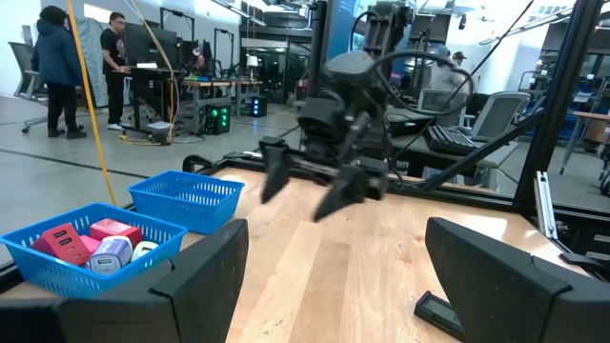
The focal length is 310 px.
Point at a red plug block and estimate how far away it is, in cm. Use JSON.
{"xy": [107, 228], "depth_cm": 36.7}
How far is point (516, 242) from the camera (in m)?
0.558
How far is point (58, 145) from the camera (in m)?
3.407
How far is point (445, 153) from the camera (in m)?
0.955
